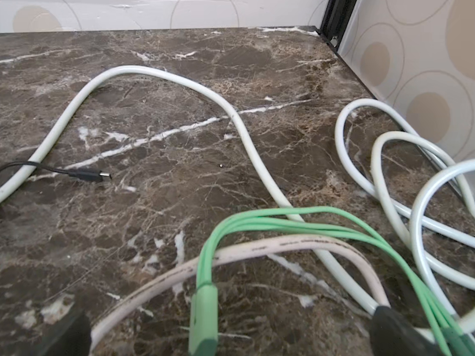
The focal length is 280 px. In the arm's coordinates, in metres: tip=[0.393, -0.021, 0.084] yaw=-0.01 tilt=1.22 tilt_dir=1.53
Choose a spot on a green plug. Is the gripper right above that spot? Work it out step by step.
Green plug: at (203, 342)
Spot straight below the gripper: (223, 337)
Gap right in the picture ≈ -0.007 m
Gap up in the picture ≈ -0.002 m
Picture right, in the arm's axes = (cos(yaw), sin(yaw)) = (cos(-0.01), sin(-0.01)) = (1.000, -0.010)
Picture up, in the arm's axes = (-sin(yaw), cos(yaw)) = (0.010, 1.000)
Move = gap right × picture right + gap up × picture up = -0.007 × (1.000, -0.010) + (-0.002) × (0.010, 1.000) = (-0.007, -0.002) m
New position = tip + move = (0.393, -0.021) + (-0.007, -0.002) = (0.386, -0.023) m
Length of the move = √((-0.007)² + (-0.002)²) = 0.007 m
Lined up (within 0.02 m)? 0.007 < 0.02, so yes
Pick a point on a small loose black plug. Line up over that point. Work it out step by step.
Small loose black plug: at (94, 175)
Spot straight below the gripper: (223, 337)
Gap right in the picture ≈ -0.093 m
Gap up in the picture ≈ 0.108 m
Picture right, in the arm's axes = (cos(yaw), sin(yaw)) = (cos(-0.01), sin(-0.01)) = (1.000, -0.010)
Picture up, in the arm's axes = (-sin(yaw), cos(yaw)) = (0.010, 1.000)
Move = gap right × picture right + gap up × picture up = -0.093 × (1.000, -0.010) + 0.108 × (0.010, 1.000) = (-0.092, 0.109) m
New position = tip + move = (0.393, -0.021) + (-0.092, 0.109) = (0.301, 0.088) m
Length of the move = √((-0.092)² + 0.109²) = 0.143 m
Lined up before moving (within 0.02 m)? 0.143 ≥ 0.02, so no
